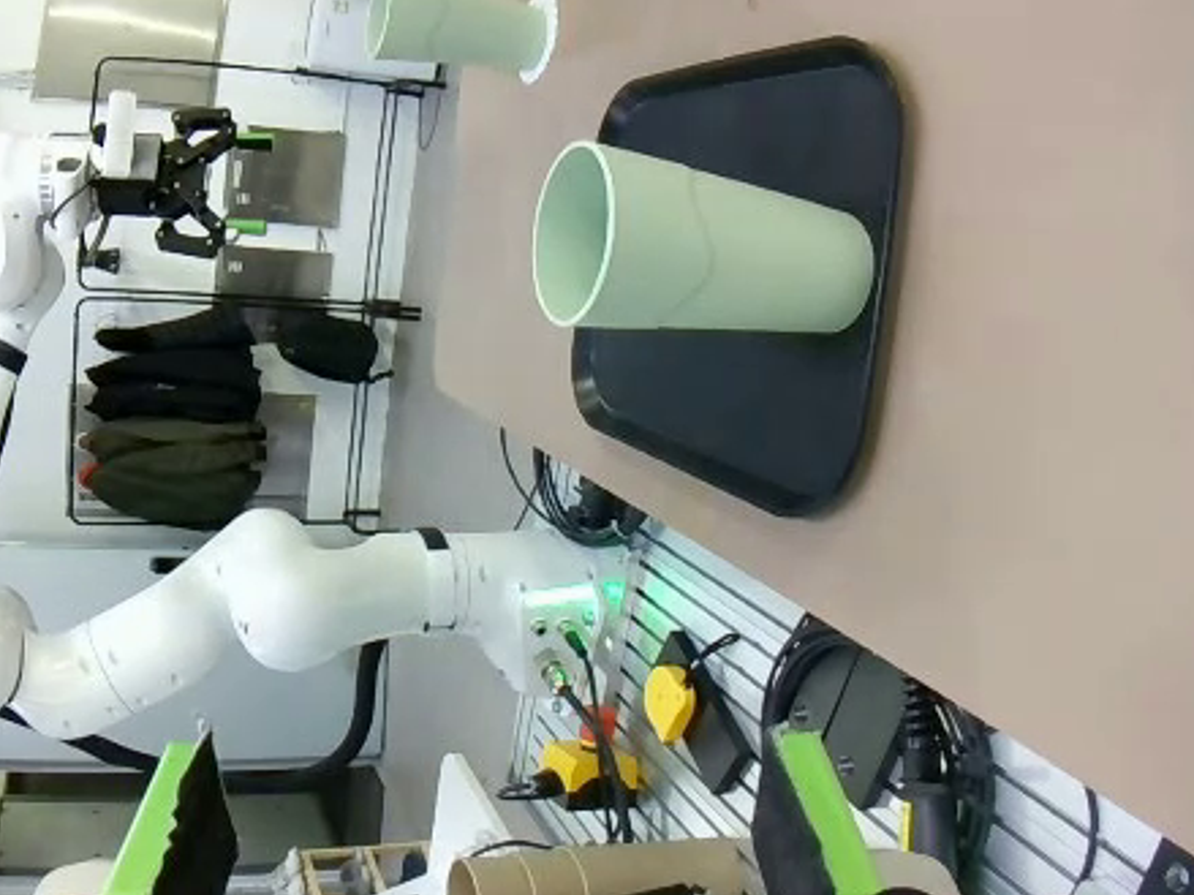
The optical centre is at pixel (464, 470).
Q: Tell me the x, y and z of the cup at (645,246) as seen from the camera, in metres, with x right, y down, z forward.
A: (0.078, -0.102, 0.415)
